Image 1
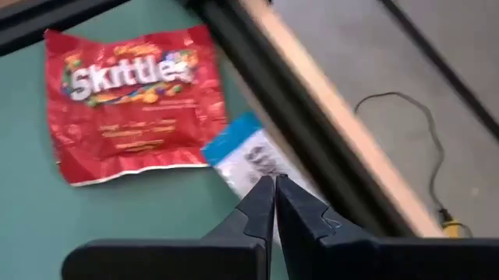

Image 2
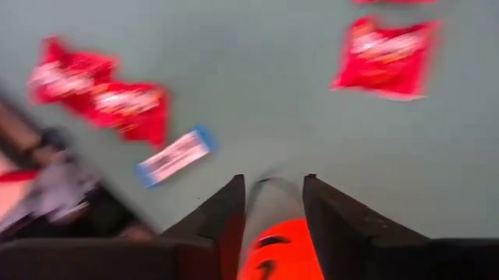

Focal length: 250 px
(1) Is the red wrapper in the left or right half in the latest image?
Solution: right
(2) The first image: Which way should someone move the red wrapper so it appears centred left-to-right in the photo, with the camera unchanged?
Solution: right
